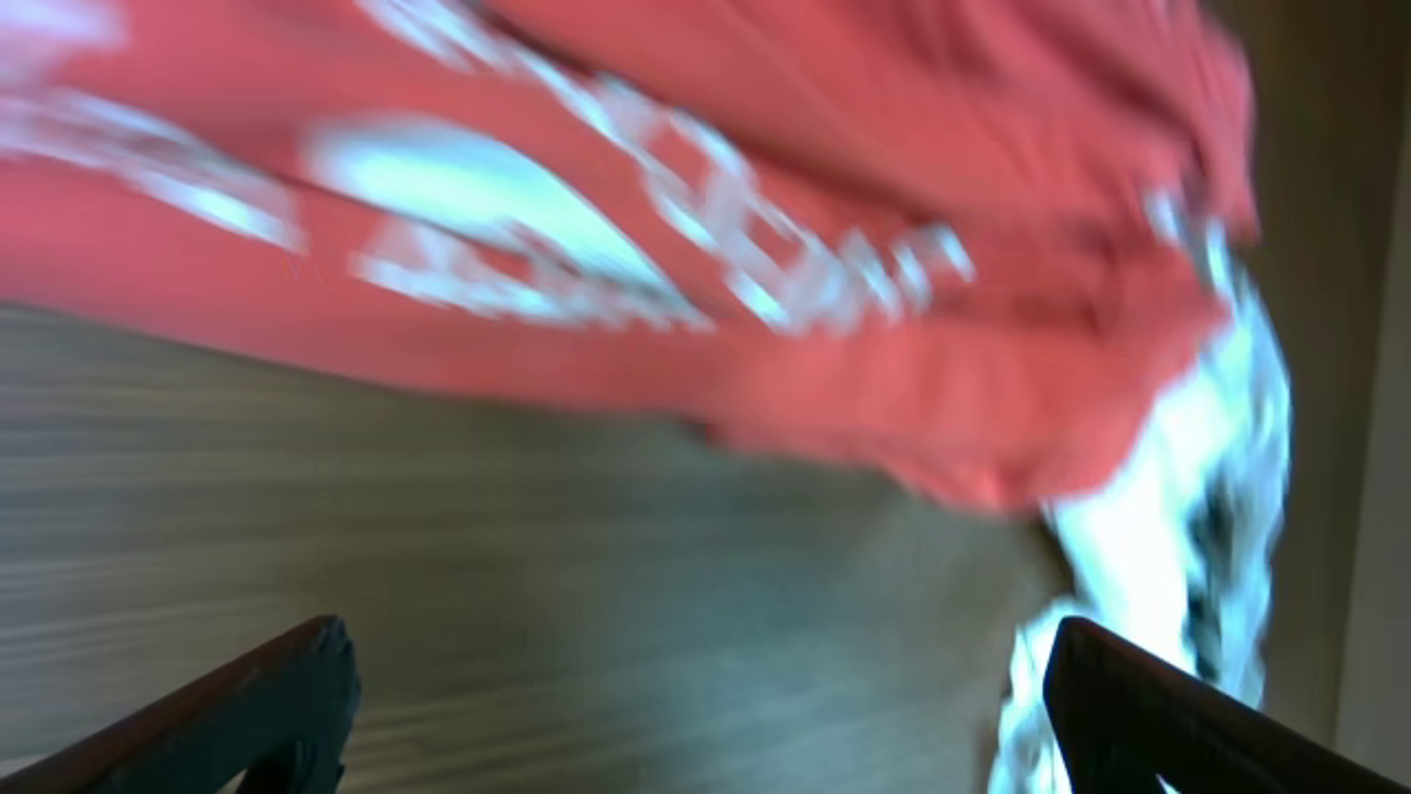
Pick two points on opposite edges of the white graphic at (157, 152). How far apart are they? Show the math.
Physical size ≈ 1.6 cm
Endpoints: (145, 193), (167, 121)
Size in pixels = √((167 - 145)² + (193 - 121)²) = 75 px
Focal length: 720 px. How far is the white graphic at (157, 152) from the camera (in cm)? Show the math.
Distance = focal length · physical size / size in pixels = 720 · 1.6 / 75 = 15.4 cm
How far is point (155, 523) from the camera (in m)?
0.152
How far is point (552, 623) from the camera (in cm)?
20.6
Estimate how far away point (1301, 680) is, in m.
0.583
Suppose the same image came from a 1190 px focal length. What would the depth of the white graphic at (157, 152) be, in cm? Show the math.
Distance = focal length · physical size / size in pixels = 1190 · 1.6 / 75 = 25.4 cm
